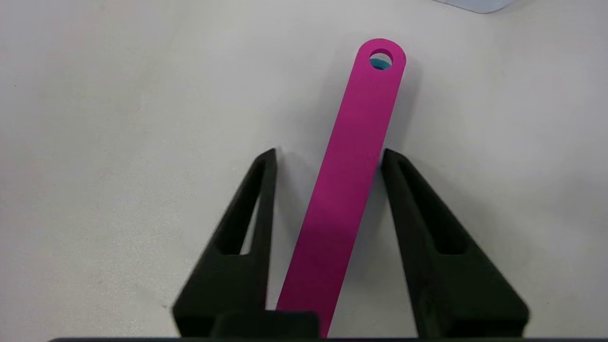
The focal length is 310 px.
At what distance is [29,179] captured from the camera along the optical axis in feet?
0.413

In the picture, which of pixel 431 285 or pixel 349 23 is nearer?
pixel 431 285

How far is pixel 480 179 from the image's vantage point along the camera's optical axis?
0.124 meters

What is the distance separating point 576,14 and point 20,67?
0.246 m

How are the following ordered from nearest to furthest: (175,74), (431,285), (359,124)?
(431,285) → (359,124) → (175,74)

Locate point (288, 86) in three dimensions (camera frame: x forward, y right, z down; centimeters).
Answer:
(13.2, -0.8, -3.8)

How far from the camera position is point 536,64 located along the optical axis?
132 mm

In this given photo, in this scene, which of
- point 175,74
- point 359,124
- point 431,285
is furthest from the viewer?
point 175,74

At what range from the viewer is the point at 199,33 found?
5.37 inches

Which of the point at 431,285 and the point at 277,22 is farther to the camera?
the point at 277,22

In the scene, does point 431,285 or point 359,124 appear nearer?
point 431,285

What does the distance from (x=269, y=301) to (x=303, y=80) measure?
0.091 metres

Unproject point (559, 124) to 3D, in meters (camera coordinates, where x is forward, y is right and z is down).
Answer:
(0.128, 0.106, -0.021)

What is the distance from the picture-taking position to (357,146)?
112mm

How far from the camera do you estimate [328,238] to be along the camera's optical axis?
10.5cm

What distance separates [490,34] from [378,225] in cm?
9.8

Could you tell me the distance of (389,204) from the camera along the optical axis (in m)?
0.122

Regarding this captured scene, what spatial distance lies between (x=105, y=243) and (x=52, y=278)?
0.077 feet

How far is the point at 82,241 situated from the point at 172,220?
0.119ft

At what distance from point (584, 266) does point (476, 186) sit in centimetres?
5.0

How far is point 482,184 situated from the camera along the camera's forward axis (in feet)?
0.407

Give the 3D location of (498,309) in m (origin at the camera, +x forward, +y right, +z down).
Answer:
(0.072, 0.046, 0.032)

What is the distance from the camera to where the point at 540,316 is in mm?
115
